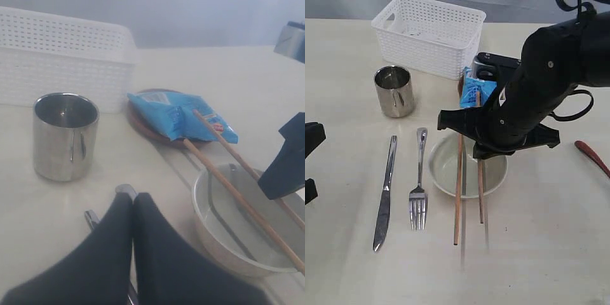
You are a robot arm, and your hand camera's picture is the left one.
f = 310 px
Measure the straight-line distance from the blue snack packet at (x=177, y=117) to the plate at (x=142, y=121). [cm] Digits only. 6.0
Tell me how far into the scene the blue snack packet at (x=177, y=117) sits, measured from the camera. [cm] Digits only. 42.6
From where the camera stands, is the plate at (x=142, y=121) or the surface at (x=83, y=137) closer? surface at (x=83, y=137)
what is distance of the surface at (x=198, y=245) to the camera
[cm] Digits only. 33.3
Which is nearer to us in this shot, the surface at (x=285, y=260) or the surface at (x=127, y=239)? surface at (x=127, y=239)
